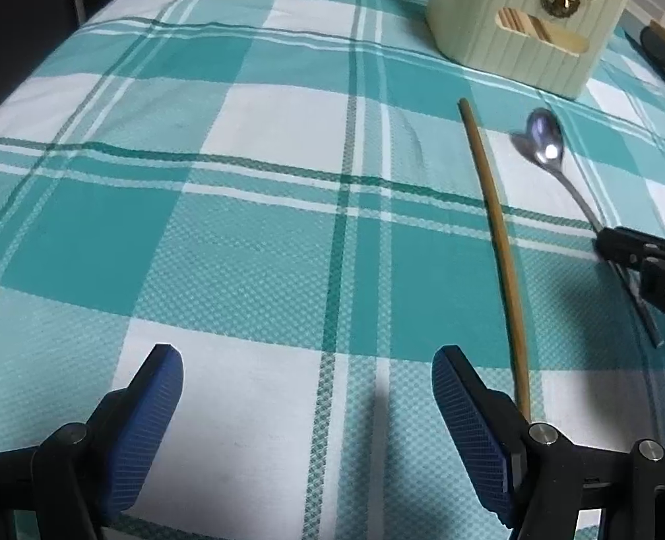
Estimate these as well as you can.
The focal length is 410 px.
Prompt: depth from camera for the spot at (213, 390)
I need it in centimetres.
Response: 13.9 cm

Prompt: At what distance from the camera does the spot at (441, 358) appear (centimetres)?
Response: 11.5 cm

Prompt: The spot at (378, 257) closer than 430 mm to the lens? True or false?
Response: true

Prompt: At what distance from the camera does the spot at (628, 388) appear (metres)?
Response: 0.163 m

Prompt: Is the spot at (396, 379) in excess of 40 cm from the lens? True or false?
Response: false

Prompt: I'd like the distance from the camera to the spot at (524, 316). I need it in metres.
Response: 0.178 m

